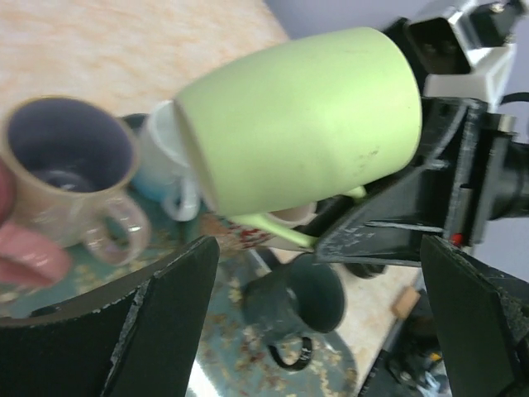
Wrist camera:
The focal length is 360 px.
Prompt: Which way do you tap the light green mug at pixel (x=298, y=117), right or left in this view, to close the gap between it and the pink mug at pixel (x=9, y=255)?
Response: Left

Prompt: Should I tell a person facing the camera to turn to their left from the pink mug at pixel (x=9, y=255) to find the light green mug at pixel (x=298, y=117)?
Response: Yes

